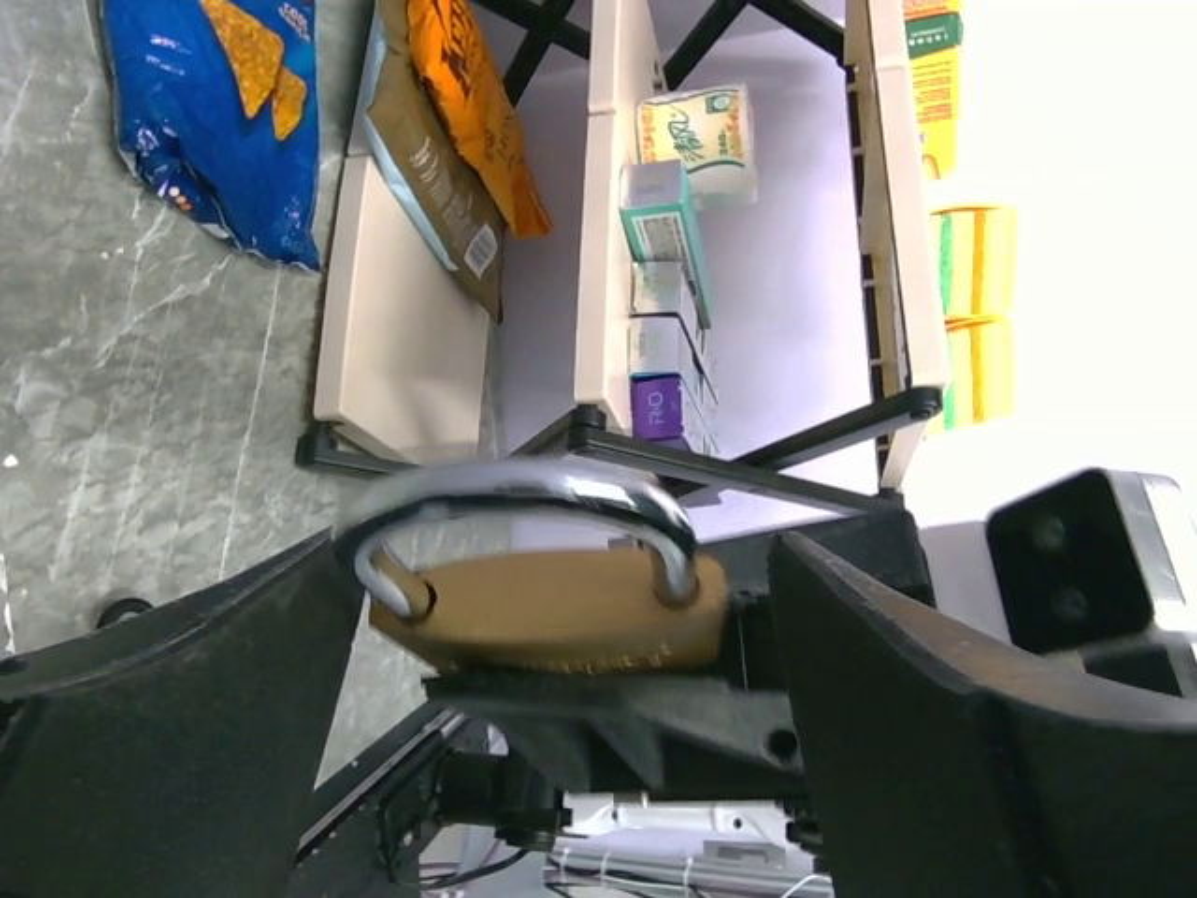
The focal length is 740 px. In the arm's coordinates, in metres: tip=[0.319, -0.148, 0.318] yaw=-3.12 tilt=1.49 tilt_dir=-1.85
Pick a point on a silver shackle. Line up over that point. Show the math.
Silver shackle: pixel (522, 491)
Where the gripper would land: (567, 540)
Offset right in the image ≈ -0.050 m
Offset up in the image ≈ -0.007 m (measured parallel to the ground, though from here the point appears above the landing spot)
Image right, in the arm's axes = (cos(yaw), sin(yaw)) = (cos(-3.12), sin(-3.12)) = (-1.000, -0.022)
Image up, in the arm's axes = (-sin(yaw), cos(yaw)) = (0.022, -1.000)
Move = offset right · image right + offset up · image up = -0.050 · (-1.000, -0.022) + (-0.007) · (0.022, -1.000) = (0.050, 0.008) m
Target = tip + move = (0.319, -0.148) + (0.050, 0.008) = (0.369, -0.140) m
Distance to move = √(0.050² + 0.008²) = 0.051 m
Lined up before moving (within 0.02 m)? 0.051 ≥ 0.02, so no
